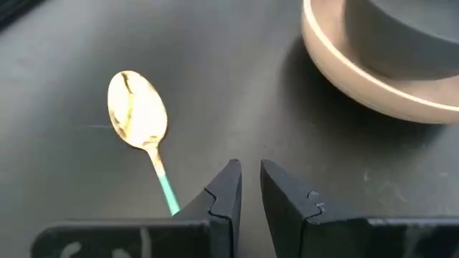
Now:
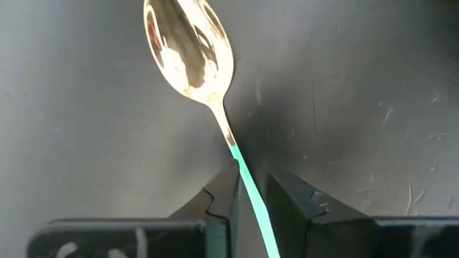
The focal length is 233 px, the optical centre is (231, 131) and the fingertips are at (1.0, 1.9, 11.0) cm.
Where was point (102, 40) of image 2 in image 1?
[68, 113]
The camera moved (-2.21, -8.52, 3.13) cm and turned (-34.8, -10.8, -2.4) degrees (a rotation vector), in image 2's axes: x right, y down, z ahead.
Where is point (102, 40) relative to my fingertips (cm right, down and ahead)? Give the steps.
Same point in image 1: (68, 113)
Lens distortion: small
With the camera's turn undone = (68, 113) rotated by (34.8, 10.8, 2.4) degrees = (98, -53)
Shift in y = -53 - 40 = -93 px
Pixels from centre = -53 - 131 = -184 px
Depth = (focal length × move down - pixels from centre × move ahead) / shift = (233 × (-8.52) - (-184) × 3.13) / (-93) = (-1985.16 - (-575.92)) / (-93) = -1409.24 / (-93) = 15.2 cm
Right of the camera = (x - centre x) × depth / focal length = (102 - 231) × 15.2 / 233 = -8.4 cm
Down from the camera = (y - centre y) × depth / focal length = (40 - 131) × 15.2 / 233 = -5.9 cm
Offset = (right, down, depth) - fingertips = (-8.4, -5.9, 15.2) - (1.0, 1.9, 11.0) = (-9.4, -7.8, 4.2) cm
Between the fingers? no
